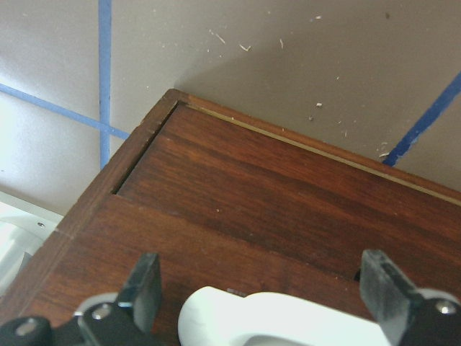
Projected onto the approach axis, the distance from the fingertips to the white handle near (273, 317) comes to 0.5 cm.
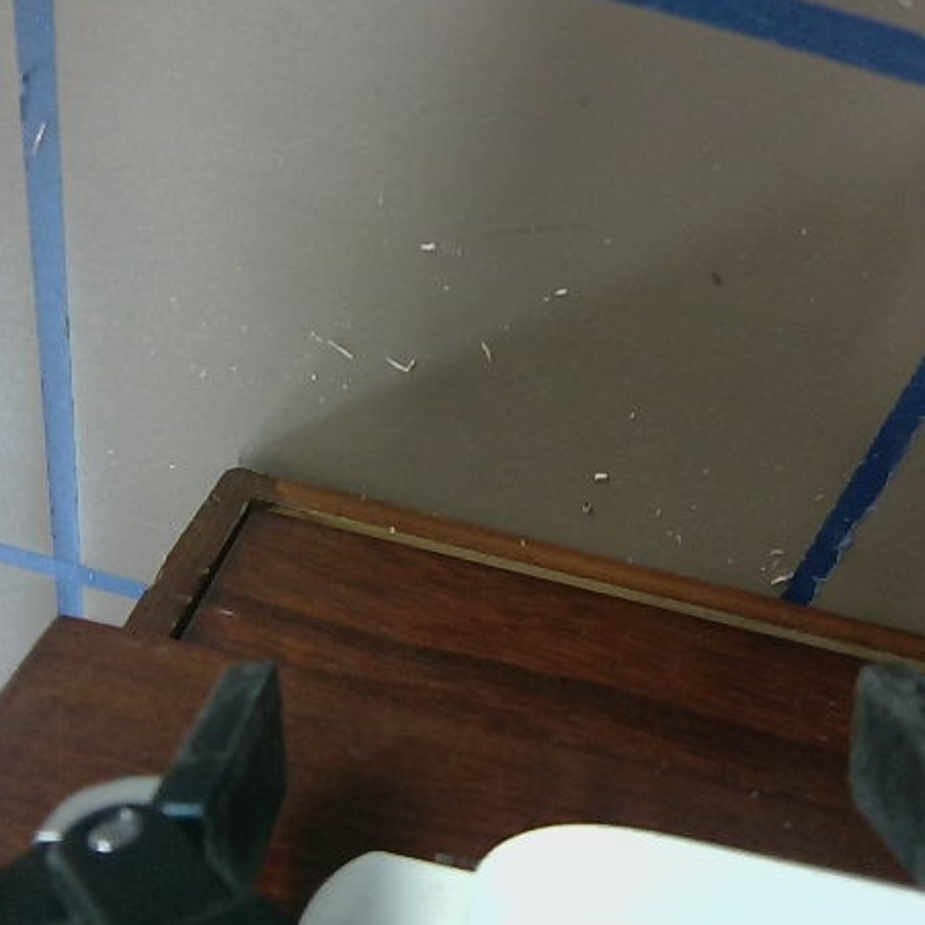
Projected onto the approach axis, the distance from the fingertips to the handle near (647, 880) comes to 1.6 cm.
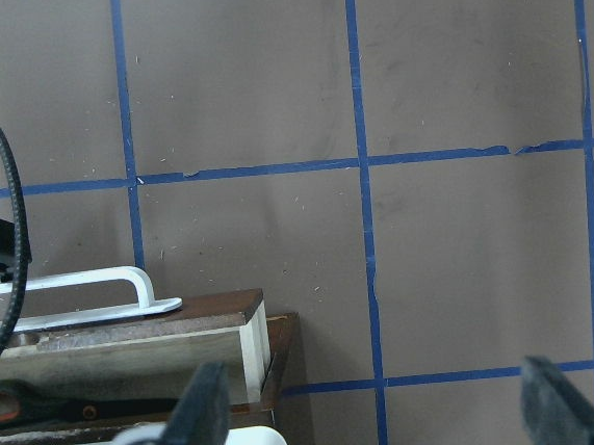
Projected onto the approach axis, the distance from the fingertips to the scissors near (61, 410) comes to 17.3 cm.
